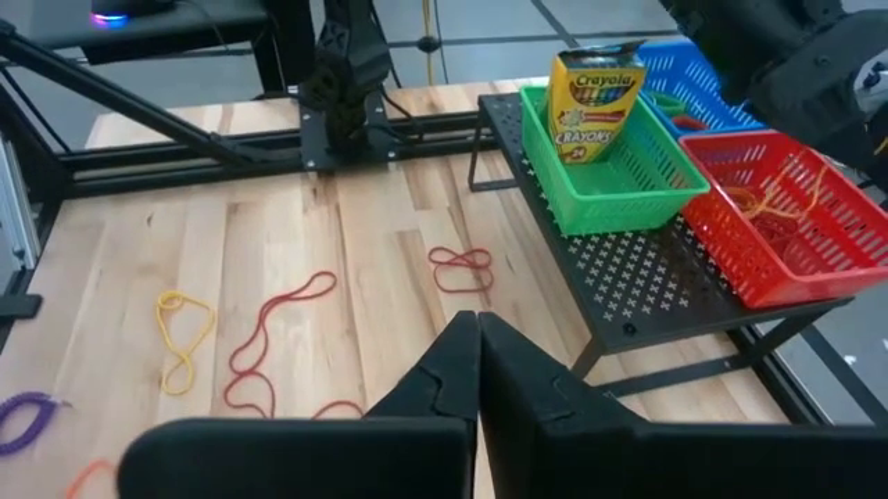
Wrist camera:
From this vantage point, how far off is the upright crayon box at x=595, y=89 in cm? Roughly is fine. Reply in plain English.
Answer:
The range from the camera to the upright crayon box at x=595, y=89 is 37 centimetres.
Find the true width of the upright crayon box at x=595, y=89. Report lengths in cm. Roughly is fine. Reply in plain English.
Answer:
The physical width of the upright crayon box at x=595, y=89 comes out to 7 centimetres.
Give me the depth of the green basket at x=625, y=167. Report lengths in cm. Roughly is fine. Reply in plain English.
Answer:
Looking through the camera, the green basket at x=625, y=167 is about 42 centimetres away.
